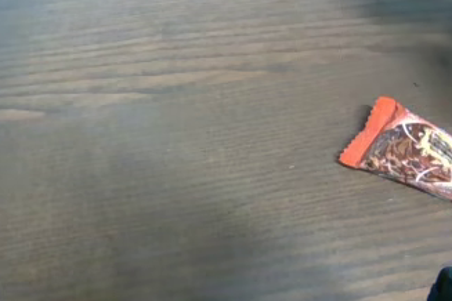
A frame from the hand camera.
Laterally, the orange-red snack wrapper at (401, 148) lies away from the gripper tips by 11.0cm right.
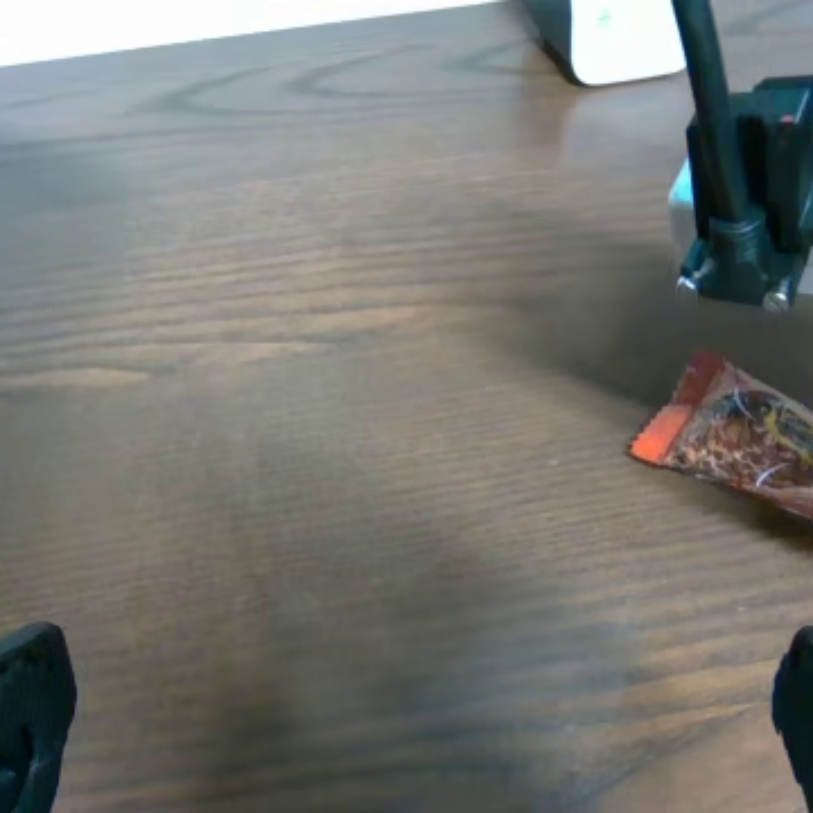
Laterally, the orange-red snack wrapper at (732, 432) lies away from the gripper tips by 11.0cm right.
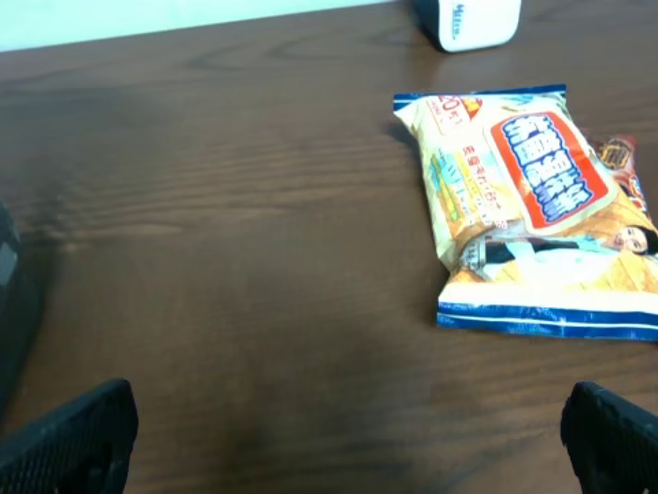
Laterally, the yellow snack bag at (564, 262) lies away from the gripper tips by 10.3cm right.
